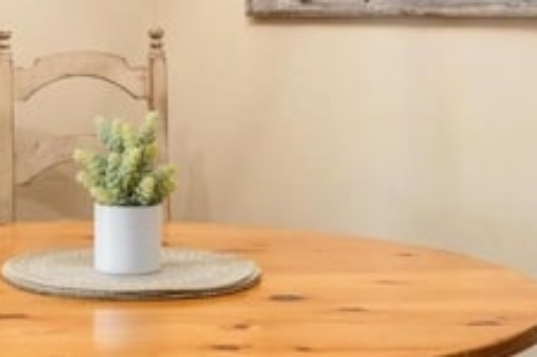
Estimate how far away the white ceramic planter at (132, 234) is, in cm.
192.1
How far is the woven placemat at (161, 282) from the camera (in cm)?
191.4
